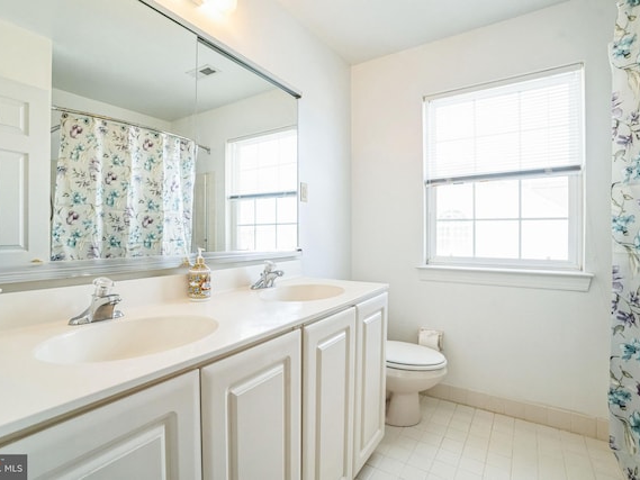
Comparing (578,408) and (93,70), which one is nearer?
(93,70)

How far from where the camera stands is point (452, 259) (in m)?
2.16

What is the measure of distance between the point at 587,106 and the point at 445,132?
0.73 m

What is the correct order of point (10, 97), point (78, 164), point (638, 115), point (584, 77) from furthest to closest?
point (584, 77), point (638, 115), point (78, 164), point (10, 97)

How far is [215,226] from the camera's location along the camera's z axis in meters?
1.41

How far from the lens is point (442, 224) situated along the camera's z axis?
2196 mm

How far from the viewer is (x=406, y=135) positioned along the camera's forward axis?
223 cm

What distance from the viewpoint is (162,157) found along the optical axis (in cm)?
119

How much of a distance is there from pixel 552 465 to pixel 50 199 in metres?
2.33

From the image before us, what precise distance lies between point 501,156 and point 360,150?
936 millimetres

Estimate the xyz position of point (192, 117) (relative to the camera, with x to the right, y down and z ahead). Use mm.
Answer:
(-531, -511, 1280)

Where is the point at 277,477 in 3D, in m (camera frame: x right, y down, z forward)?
(-0.12, 0.68, 0.89)

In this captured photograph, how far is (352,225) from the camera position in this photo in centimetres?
245

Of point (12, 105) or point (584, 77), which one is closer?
point (12, 105)

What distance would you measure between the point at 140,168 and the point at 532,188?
2.11 meters

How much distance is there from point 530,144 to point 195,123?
190 cm

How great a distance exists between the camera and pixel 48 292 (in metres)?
0.86

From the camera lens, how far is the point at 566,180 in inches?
73.2

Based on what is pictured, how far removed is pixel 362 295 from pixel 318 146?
1.13m

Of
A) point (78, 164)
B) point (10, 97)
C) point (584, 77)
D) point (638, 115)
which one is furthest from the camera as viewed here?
point (584, 77)

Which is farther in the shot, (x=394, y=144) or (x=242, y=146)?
(x=394, y=144)

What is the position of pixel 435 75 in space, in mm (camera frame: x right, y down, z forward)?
(779, -1111, 2139)

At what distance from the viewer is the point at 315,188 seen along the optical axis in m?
2.03
